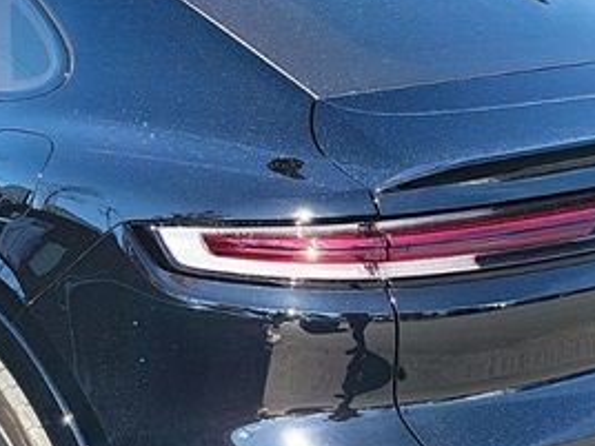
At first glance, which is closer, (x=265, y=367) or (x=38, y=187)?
(x=265, y=367)

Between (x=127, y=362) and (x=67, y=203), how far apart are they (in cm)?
34

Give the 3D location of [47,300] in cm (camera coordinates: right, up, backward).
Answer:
(-47, -15, -200)

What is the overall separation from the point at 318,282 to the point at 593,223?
50cm

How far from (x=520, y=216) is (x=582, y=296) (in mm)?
187

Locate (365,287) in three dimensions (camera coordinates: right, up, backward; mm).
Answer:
(104, -100, -1692)

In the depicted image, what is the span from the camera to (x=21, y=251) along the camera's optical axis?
2073mm

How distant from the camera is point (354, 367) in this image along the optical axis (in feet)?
5.55

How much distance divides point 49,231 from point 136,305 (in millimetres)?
295

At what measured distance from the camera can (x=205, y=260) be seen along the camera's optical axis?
177 cm

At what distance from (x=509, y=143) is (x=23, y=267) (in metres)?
0.93

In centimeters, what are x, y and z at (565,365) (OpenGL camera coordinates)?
(45, -24, -186)

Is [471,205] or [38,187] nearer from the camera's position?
[471,205]

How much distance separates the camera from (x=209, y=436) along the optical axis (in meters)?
1.75

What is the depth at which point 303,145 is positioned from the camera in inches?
71.3

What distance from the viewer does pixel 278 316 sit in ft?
5.55

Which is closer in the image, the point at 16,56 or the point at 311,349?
the point at 311,349

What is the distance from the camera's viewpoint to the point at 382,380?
171 centimetres

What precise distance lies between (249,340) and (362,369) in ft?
0.60

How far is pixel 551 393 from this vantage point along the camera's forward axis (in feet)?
6.00

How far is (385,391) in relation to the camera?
1711mm
